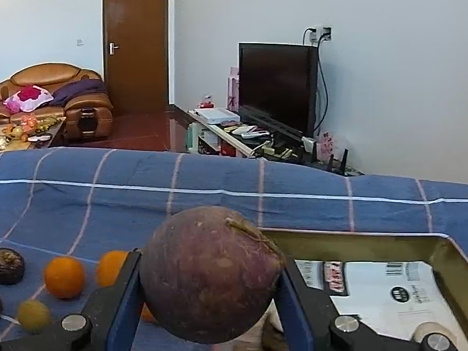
1. Can you tell me if the purple round fruit at (210, 271) is narrow enough for a gripper that opens to 3 centimetres?
A) No B) Yes
A)
2. Which direction, right or left, would a robot push the purple round fruit at (210, 271) to get it to the yellow fruit at (32, 314)?
A) right B) left
B)
3. Taking the cloth at (87, 85) as the fixed target, in which direction, right or left, must the purple round fruit at (210, 271) travel within the frame?
A) left B) right
A)
